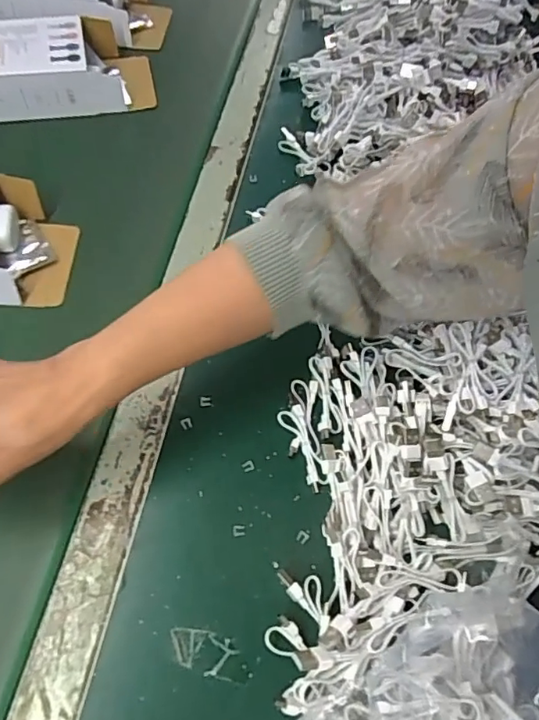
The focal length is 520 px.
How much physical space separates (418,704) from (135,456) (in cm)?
25.2

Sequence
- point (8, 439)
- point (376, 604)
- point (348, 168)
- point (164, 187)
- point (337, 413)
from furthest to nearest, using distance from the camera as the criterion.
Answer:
1. point (164, 187)
2. point (348, 168)
3. point (337, 413)
4. point (376, 604)
5. point (8, 439)

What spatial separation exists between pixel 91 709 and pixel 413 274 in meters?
0.332

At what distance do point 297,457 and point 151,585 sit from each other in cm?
13.5

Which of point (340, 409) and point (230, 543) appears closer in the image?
point (230, 543)

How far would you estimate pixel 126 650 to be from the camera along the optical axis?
1.118 feet

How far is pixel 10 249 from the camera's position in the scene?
1.597ft

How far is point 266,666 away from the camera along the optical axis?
1.118ft

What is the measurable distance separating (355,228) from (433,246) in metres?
0.051

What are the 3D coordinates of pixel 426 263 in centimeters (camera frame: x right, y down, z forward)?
(9.5, -5.8, 30.8)

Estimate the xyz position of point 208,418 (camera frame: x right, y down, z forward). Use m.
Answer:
(-0.048, 0.047, 0.419)

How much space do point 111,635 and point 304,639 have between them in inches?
4.91

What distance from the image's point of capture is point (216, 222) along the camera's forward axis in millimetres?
519

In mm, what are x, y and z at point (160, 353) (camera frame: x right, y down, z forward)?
(-66, -4, 325)

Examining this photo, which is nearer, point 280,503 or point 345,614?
point 345,614

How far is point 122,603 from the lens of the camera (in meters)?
0.353

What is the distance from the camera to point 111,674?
334 mm

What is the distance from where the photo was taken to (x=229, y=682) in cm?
33.6

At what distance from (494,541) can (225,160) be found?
444 millimetres

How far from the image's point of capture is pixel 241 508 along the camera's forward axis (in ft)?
1.276

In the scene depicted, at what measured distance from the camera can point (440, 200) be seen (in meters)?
0.283

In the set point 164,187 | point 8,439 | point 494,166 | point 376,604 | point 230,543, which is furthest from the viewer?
point 164,187

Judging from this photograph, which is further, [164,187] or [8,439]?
[164,187]
